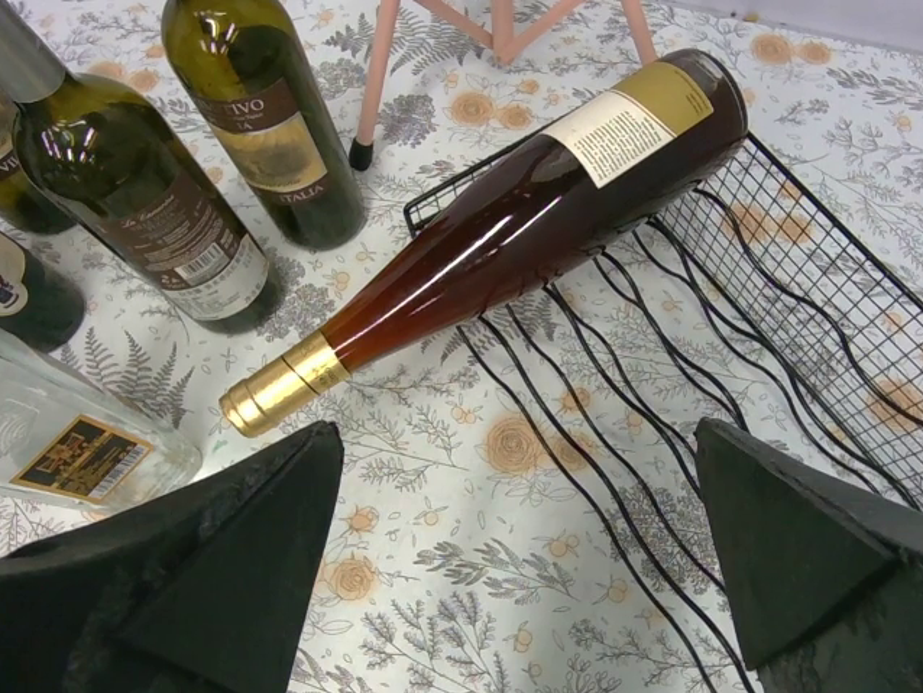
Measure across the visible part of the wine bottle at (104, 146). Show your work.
Actual span ≈ 6.8 cm
Edges: (58, 200), (145, 101)
Apparent span = √((145 - 58)² + (200 - 101)²) = 132 px
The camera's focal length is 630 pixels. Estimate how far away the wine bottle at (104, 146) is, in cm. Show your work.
Distance from the camera = focal length · actual span / apparent span = 630 · 6.8 / 132 = 32.5 cm
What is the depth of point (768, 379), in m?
0.466
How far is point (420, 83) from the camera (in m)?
0.582
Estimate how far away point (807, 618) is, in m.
0.091
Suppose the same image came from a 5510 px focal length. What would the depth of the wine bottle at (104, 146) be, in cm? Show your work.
Distance from the camera = focal length · actual span / apparent span = 5510 · 6.8 / 132 = 283.8 cm
